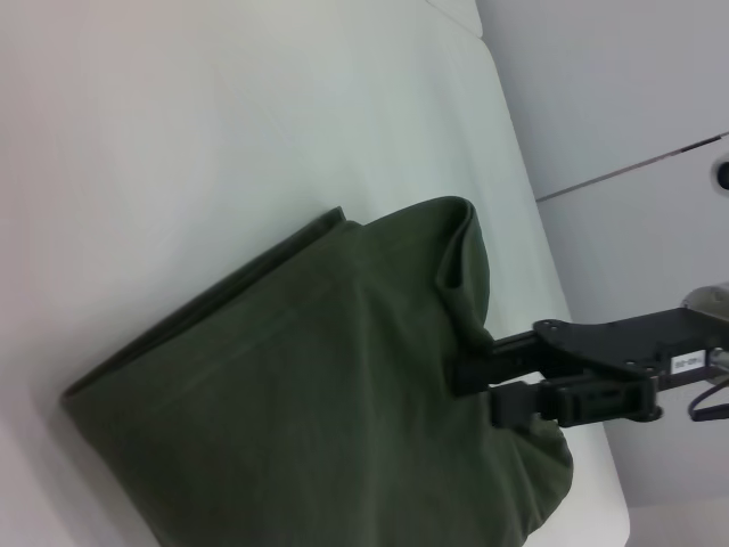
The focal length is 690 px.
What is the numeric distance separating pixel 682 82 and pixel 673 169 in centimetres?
9.3

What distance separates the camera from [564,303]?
80.6cm

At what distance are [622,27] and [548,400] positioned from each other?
585mm

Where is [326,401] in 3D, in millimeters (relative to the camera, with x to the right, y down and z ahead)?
(-14, 56, 314)

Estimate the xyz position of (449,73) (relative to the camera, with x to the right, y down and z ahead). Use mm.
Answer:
(91, -201, 685)

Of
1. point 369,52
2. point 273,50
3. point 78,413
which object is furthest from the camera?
point 369,52

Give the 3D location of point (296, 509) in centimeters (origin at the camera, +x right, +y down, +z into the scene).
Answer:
(-2.4, 9.2, 27.7)

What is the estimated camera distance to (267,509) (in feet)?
0.871

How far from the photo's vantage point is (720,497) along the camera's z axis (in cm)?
75.4

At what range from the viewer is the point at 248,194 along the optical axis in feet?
1.160

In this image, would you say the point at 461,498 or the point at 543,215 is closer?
the point at 461,498

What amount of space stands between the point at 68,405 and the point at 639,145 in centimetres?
71.8

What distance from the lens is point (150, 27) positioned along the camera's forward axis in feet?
1.072

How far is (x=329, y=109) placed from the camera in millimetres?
453

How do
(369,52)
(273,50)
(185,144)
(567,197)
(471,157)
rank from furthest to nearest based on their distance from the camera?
1. (567,197)
2. (471,157)
3. (369,52)
4. (273,50)
5. (185,144)

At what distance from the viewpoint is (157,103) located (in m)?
0.316

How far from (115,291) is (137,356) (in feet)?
0.087

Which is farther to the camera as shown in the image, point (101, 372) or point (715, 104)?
point (715, 104)

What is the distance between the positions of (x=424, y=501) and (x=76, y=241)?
0.704 feet

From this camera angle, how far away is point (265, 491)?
0.267 meters

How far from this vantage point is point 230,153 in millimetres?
351

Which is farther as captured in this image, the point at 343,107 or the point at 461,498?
the point at 343,107

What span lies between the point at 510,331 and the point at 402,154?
20.2cm
